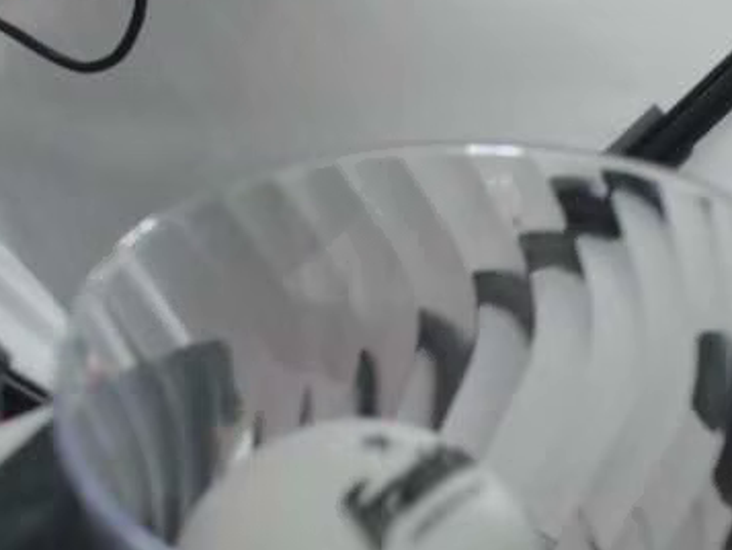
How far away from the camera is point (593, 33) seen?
0.79 m

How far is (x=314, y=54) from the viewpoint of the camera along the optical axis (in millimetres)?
830

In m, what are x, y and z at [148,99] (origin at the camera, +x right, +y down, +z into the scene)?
(-0.141, -0.114, 0.873)

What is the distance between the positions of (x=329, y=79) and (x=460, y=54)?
8.5 cm

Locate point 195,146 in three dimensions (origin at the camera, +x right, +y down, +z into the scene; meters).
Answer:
(-0.112, -0.084, 0.881)

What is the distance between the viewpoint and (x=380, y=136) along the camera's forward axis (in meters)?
0.84

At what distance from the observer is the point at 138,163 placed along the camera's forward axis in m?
0.89

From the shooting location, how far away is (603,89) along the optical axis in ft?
2.62

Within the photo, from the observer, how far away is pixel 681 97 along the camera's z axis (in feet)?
2.54

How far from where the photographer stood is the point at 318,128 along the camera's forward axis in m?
0.86

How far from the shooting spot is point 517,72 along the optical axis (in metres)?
0.81

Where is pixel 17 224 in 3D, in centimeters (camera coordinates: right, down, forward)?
(-23.7, -3.4, 91.3)

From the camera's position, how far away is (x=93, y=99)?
87.8 cm

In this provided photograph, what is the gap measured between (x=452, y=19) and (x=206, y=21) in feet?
0.51

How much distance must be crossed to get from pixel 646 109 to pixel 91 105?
361mm
